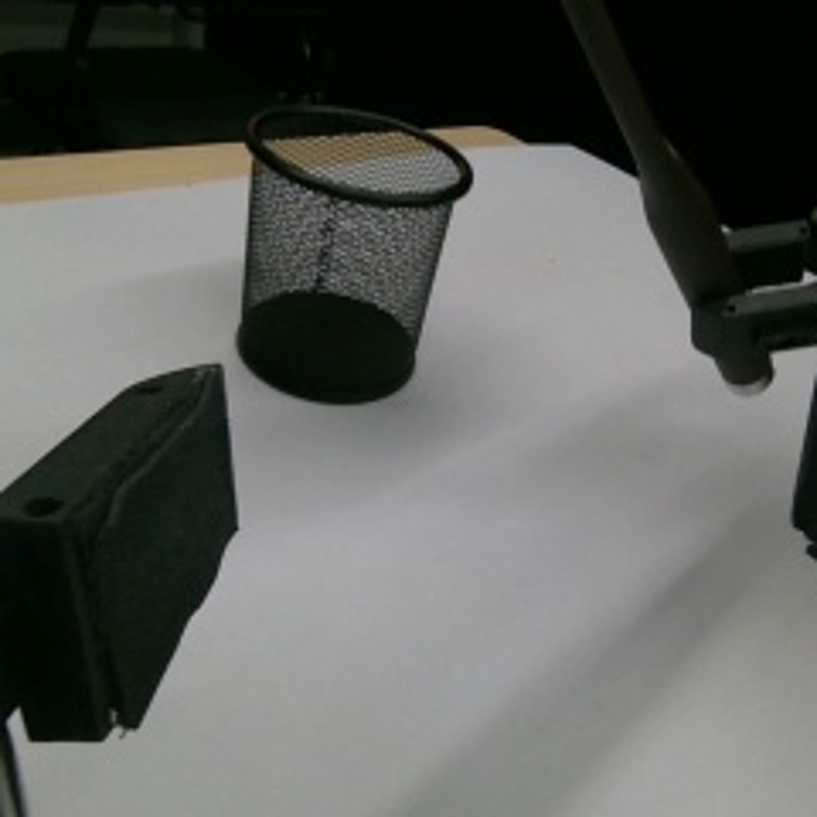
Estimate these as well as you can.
In the real world, how wide is the cup? Round it.
0.08 m
How long is the cup in actual size? Round it.
0.13 m
